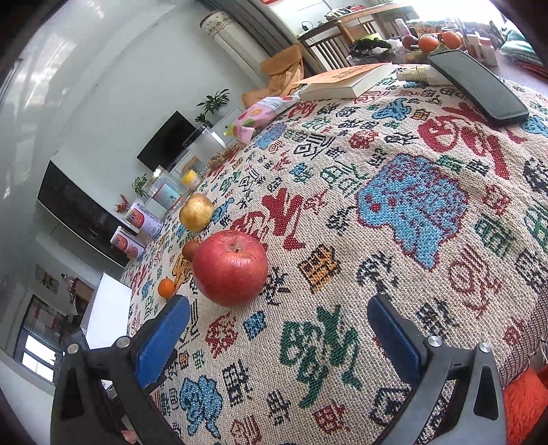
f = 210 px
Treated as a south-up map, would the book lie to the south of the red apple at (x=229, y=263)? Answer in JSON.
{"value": "yes"}

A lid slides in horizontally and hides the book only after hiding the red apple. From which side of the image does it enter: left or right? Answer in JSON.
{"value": "left"}

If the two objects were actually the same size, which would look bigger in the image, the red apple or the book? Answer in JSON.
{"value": "the red apple"}

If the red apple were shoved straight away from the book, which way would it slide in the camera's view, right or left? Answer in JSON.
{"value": "left"}

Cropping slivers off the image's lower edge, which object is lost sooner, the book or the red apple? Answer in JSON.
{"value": "the red apple"}

